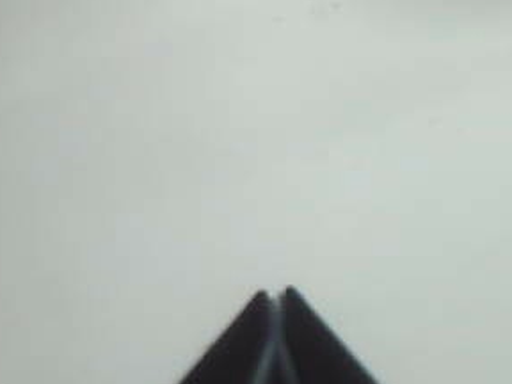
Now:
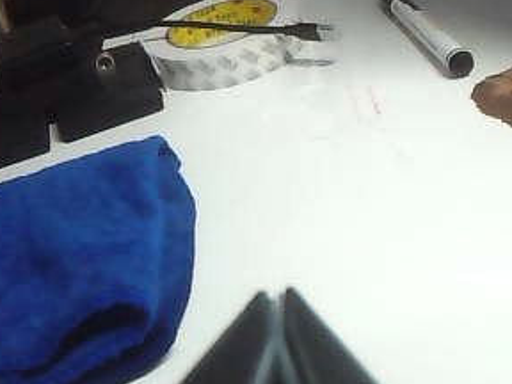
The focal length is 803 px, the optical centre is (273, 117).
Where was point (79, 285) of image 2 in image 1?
out of view
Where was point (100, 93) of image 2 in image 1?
out of view
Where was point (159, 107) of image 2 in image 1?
out of view
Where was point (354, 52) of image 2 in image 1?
out of view
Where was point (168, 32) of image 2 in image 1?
out of view
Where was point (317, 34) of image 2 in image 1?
out of view
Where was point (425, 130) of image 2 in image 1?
out of view
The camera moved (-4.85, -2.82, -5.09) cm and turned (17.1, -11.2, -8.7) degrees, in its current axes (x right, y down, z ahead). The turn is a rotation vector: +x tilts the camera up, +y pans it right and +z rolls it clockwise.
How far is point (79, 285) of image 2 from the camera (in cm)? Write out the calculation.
Same point in image 1: out of view, so can't triangulate
Depth by eye: about 34.2 cm
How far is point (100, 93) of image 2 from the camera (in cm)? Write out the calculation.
Same point in image 1: out of view, so can't triangulate
Depth by eye: about 55.2 cm
